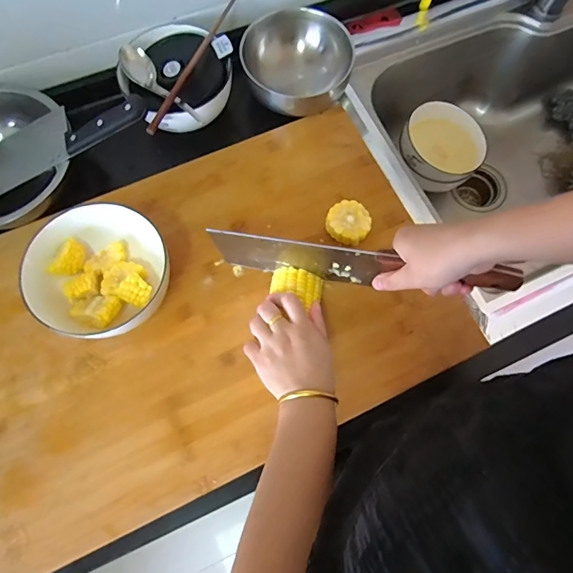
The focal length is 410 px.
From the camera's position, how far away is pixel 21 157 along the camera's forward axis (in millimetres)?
544

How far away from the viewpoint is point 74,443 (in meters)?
0.45

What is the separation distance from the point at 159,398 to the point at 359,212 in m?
0.33

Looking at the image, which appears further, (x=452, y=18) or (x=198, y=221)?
(x=452, y=18)

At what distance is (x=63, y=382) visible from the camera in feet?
1.55

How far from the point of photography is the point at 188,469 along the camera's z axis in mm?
444

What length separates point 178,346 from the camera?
47.9 centimetres

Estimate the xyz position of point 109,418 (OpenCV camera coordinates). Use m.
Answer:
(-0.196, 0.147, 0.458)

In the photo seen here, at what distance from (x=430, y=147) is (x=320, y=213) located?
332 millimetres

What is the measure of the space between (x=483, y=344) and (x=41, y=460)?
51.0cm

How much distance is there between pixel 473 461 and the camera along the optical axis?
0.573 feet

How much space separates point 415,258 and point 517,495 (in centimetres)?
23.2

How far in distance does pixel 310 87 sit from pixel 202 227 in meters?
0.26

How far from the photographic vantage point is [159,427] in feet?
1.50

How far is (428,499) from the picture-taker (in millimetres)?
172

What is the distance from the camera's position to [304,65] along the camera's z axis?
0.60 m

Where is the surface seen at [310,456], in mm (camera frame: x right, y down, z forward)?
(21, 145, 350)

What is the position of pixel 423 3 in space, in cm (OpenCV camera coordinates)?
(22.5, -46.2, 67.4)

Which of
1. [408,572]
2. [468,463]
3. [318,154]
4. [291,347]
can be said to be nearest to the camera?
[408,572]

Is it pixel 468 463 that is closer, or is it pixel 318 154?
pixel 468 463

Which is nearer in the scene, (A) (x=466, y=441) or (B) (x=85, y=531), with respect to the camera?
(A) (x=466, y=441)

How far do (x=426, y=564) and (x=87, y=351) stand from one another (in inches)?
17.24

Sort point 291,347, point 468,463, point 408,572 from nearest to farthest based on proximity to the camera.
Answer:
point 408,572
point 468,463
point 291,347
